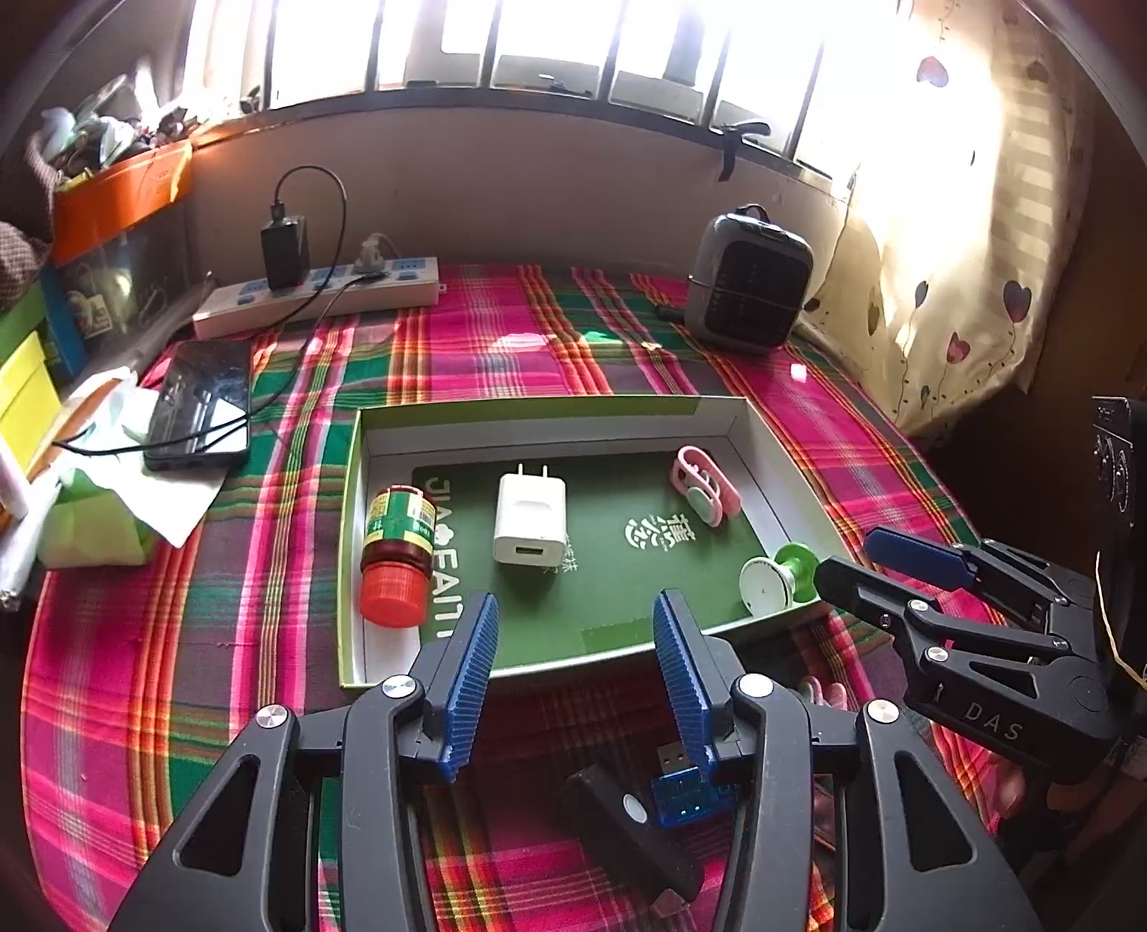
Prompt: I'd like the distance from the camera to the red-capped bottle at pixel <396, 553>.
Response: approximately 6.4 inches

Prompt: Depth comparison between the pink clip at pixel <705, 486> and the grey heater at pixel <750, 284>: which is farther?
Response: the grey heater

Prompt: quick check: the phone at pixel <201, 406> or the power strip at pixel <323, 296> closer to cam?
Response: the phone

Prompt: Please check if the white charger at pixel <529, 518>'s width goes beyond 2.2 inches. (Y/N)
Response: N

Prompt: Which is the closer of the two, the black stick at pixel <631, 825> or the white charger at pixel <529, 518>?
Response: the black stick

